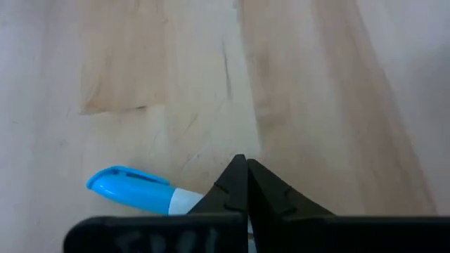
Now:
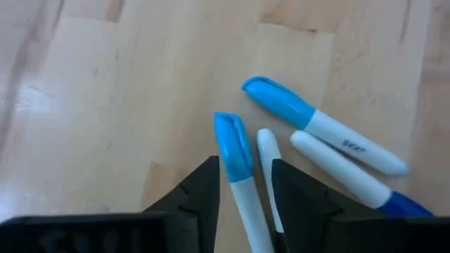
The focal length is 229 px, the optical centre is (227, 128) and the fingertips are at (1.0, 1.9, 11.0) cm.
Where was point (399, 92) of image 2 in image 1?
[243, 145]
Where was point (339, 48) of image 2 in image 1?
[172, 118]
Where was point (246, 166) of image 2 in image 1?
out of view
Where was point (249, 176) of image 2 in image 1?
out of view
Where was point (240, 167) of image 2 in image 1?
out of view
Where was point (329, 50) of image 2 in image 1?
[163, 122]
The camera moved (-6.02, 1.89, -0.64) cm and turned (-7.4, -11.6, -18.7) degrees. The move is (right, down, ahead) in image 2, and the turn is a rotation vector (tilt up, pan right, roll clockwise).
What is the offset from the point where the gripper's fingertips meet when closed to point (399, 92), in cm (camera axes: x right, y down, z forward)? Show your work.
Same point in image 1: (243, 145)
Lens distortion: small
Corrected for the turn = (243, 145) rotated by (7.4, 11.6, 18.7) degrees = (288, 128)
Disparity in x = 288 - 399 = -111 px
Pixels from centre = 288 - 227 = 61 px
Depth = (focal length * move right - pixels from centre * move ahead) / disparity = (229 * (-6.02) - 61 * (-0.64)) / (-111) = (-1378.58 - (-39.04)) / (-111) = -1339.54 / (-111) = 12.1 cm
Right of the camera = (x - centre x) * depth / focal length = (399 - 227) * 12.1 / 229 = 9.1 cm
Down from the camera = (y - centre y) * depth / focal length = (92 - 128) * 12.1 / 229 = -1.9 cm
Offset = (right, down, depth) - fingertips = (9.1, -1.9, 12.1) - (1.0, 1.9, 11.0) = (8.1, -3.8, 1.1) cm
Between the fingers? no
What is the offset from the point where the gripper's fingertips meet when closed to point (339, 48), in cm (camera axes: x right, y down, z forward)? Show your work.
Same point in image 1: (172, 118)
Lens distortion: small
Corrected for the turn = (172, 118) rotated by (7.4, 11.6, 18.7) degrees = (229, 79)
Disparity in x = 229 - 339 = -110 px
Pixels from centre = 229 - 227 = 2 px
Depth = (focal length * move right - pixels from centre * move ahead) / disparity = (229 * (-6.02) - 2 * (-0.64)) / (-110) = (-1378.58 - (-1.28)) / (-110) = -1377.3 / (-110) = 12.5 cm
Right of the camera = (x - centre x) * depth / focal length = (339 - 227) * 12.5 / 229 = 6.1 cm
Down from the camera = (y - centre y) * depth / focal length = (48 - 128) * 12.5 / 229 = -4.4 cm
Offset = (right, down, depth) - fingertips = (6.1, -4.4, 12.5) - (1.0, 1.9, 11.0) = (5.1, -6.3, 1.5) cm
Between the fingers? no
